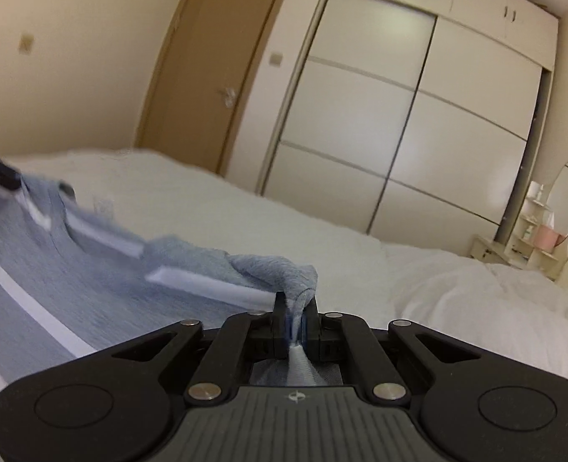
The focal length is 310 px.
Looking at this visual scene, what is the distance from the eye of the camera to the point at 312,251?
0.677m

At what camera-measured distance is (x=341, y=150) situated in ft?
5.328

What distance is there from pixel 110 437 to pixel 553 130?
1.967m

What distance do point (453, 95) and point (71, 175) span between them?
1708 millimetres

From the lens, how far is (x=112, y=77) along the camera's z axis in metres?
1.526

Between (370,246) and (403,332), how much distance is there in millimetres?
762

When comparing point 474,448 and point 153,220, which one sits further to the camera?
point 153,220

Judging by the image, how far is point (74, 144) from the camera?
150.3 centimetres

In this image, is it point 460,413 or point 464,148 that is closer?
point 460,413

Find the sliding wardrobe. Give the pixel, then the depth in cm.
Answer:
(384, 122), 152.8 cm

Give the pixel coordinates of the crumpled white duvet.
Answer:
(488, 305)

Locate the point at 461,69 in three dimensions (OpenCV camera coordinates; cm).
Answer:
(95.9, -88.6, 132.8)

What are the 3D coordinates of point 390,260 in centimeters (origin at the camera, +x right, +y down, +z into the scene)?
(27.4, 7.5, 76.4)

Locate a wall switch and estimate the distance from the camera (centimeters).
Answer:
(275, 59), 156.7 centimeters

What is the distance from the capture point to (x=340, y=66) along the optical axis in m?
1.533

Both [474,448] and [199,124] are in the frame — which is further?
[199,124]

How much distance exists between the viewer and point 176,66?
5.577ft

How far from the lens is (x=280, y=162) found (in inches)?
68.00

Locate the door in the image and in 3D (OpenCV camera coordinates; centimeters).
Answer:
(213, 63), at (-42.6, -99.4, 163.2)

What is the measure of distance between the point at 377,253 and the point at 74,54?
177.5 centimetres

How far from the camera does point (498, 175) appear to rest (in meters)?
1.374
